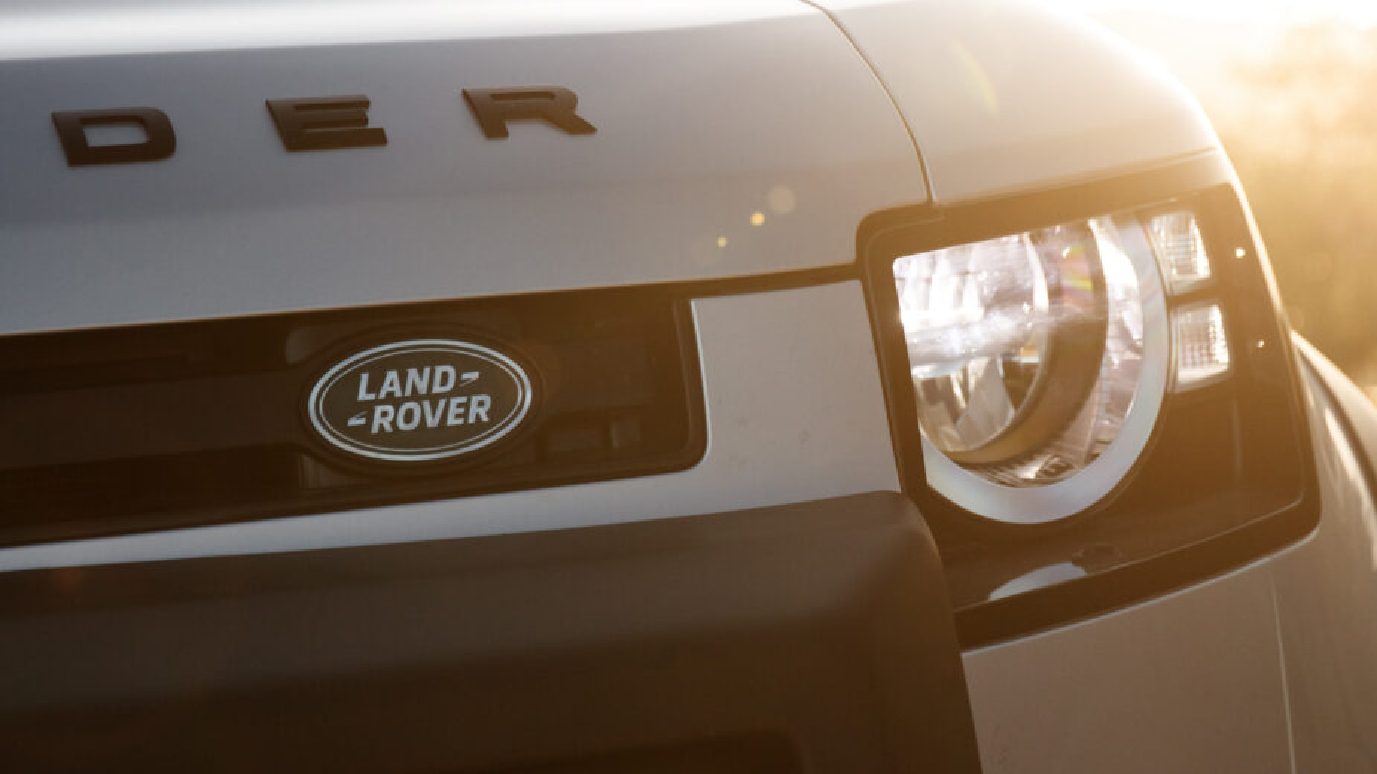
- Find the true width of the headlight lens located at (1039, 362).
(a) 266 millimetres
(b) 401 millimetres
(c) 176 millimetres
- c
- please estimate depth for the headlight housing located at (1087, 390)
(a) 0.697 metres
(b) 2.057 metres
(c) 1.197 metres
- c
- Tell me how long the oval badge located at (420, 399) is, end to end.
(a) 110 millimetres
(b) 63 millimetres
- a
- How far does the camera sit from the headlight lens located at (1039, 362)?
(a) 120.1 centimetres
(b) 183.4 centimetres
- a
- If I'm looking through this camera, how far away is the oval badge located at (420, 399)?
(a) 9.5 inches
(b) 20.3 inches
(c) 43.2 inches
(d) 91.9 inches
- c
